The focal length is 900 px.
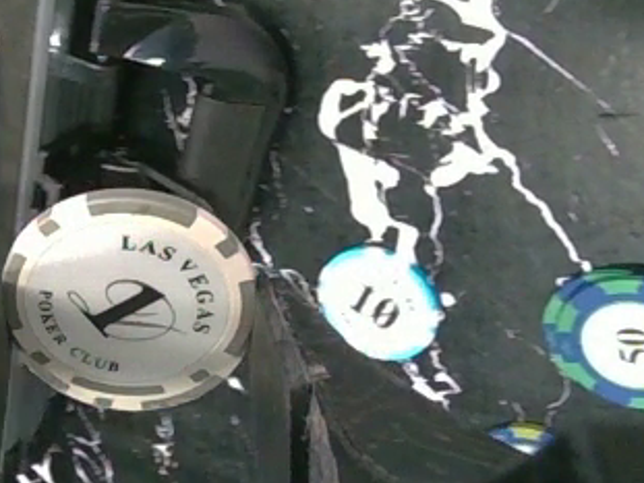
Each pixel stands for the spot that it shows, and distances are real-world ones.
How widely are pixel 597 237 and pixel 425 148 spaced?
0.05 meters

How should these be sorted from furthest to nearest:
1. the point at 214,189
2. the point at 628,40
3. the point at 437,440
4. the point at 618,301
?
1. the point at 214,189
2. the point at 618,301
3. the point at 628,40
4. the point at 437,440

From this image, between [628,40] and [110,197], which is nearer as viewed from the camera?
[110,197]

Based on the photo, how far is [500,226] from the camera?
26.7 cm

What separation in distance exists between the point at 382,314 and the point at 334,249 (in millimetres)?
25

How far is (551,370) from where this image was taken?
0.28m

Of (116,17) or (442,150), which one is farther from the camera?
(442,150)

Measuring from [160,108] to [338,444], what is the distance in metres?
0.24

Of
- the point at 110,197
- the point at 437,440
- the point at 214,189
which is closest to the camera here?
the point at 437,440

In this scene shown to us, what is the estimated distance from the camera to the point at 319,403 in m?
0.09

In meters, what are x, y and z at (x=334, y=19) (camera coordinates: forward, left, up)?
(0.260, -0.003, 0.064)

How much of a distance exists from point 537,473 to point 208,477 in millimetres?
354

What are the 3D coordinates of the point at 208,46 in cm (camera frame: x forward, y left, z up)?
(25.0, 3.3, 5.5)

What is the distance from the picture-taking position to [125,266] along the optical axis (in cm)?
13.1

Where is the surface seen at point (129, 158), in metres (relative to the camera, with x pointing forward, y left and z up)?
(0.283, 0.062, 0.027)

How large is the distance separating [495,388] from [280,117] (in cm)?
10.7

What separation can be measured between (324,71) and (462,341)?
0.09 m

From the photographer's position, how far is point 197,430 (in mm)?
364

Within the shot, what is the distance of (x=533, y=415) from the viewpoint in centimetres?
29.2

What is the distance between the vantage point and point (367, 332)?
0.987ft

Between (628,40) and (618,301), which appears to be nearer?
(628,40)

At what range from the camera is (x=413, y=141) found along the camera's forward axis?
0.877ft

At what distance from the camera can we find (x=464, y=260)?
278 millimetres
